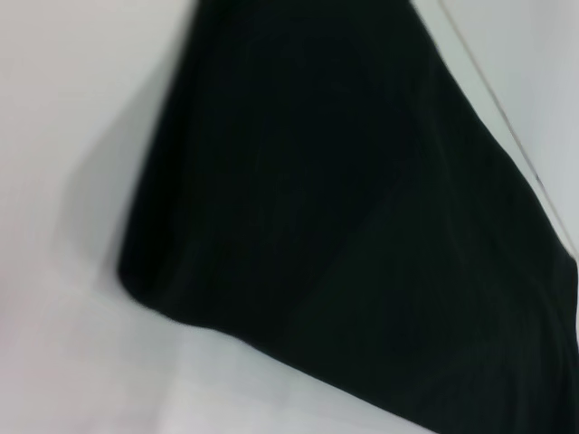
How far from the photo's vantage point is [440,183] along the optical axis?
1.180ft

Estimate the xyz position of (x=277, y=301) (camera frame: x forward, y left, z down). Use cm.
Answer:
(23.7, 0.3, 3.5)

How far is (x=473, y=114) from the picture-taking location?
0.425 m

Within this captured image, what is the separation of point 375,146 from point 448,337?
14.3cm

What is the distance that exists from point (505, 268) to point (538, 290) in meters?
0.078

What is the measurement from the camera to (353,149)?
284mm

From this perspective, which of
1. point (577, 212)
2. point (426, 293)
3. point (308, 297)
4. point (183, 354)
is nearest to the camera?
point (183, 354)

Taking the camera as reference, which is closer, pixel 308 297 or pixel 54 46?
pixel 54 46

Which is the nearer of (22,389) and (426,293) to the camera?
(22,389)

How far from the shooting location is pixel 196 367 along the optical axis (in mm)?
204

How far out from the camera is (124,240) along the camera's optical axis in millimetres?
184

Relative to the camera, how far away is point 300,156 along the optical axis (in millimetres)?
250

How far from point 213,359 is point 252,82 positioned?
11.2 centimetres

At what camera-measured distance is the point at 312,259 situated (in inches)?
10.03

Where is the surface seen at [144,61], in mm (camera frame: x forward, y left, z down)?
(194, 49, -56)

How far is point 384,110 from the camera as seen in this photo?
31.1 cm

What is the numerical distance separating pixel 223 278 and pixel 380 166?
0.425 ft

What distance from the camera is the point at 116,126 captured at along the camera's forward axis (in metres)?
0.184

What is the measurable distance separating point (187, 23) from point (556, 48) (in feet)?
1.875

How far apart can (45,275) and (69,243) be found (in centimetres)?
1.2

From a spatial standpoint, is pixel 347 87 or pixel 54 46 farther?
pixel 347 87

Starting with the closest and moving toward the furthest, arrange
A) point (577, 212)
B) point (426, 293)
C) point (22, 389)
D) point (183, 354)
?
point (22, 389)
point (183, 354)
point (426, 293)
point (577, 212)

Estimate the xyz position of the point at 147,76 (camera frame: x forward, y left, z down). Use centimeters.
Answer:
(19.5, 4.8, -5.1)
